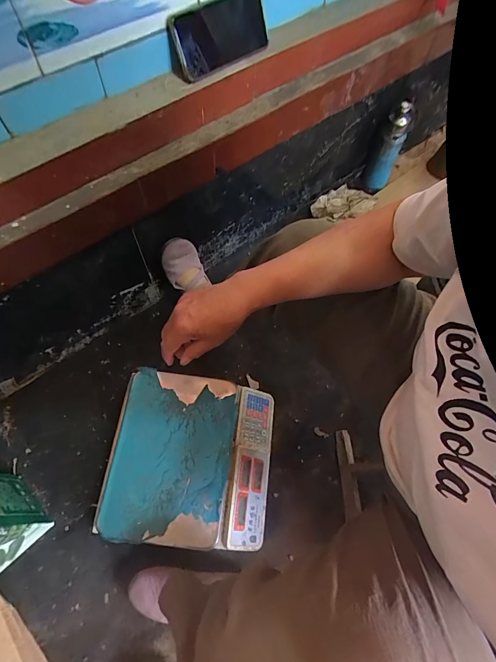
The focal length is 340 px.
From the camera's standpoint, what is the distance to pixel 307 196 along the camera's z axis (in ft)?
3.266

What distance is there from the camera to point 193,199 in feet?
2.362

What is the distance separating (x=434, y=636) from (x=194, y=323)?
372 millimetres

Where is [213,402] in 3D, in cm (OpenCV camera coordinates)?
(-7.3, 15.4, 70.8)

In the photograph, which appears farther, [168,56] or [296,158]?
[296,158]

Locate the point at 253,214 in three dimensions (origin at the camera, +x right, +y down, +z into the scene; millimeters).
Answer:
(12, -287, 906)

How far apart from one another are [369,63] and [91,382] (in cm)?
87.1

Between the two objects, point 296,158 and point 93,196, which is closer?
point 93,196

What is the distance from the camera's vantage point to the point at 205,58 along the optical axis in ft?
1.975

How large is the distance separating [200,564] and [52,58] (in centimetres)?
81.6

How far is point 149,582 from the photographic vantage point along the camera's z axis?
1.967 ft

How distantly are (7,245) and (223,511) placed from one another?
56.5 centimetres

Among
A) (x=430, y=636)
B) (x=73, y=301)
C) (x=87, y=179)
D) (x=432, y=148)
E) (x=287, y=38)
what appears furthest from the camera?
(x=432, y=148)

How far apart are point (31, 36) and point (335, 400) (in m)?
0.777

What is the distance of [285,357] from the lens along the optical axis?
33.41 inches

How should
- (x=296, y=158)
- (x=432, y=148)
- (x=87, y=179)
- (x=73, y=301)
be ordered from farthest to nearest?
(x=432, y=148) > (x=296, y=158) > (x=73, y=301) > (x=87, y=179)

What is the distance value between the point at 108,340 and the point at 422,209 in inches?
28.54

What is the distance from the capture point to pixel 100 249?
65.2cm

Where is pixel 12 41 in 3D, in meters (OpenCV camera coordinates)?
(-0.269, -0.326, 0.420)

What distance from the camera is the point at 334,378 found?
824mm

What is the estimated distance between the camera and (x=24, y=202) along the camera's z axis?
507 mm

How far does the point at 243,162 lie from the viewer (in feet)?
2.305

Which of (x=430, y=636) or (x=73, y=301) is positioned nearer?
(x=430, y=636)
